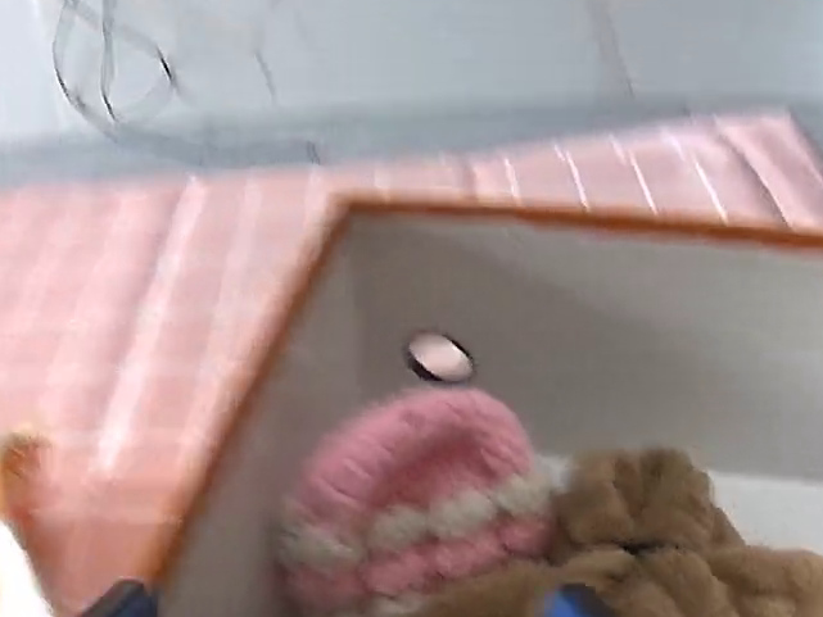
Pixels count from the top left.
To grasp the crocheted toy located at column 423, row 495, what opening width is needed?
Approximately 8.3 cm.
